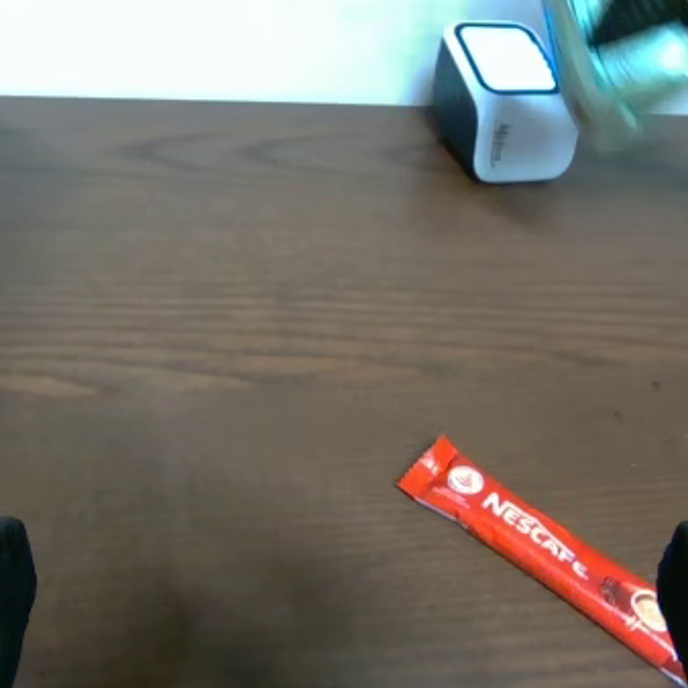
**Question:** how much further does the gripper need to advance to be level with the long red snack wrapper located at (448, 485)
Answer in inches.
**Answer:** 6.0

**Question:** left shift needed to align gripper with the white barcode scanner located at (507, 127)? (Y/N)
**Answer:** N

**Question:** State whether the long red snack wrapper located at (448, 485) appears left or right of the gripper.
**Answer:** right

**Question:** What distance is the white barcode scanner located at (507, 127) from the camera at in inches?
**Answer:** 19.1

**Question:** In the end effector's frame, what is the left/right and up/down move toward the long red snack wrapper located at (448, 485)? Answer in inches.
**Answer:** 1.8 to the right, 4.5 down

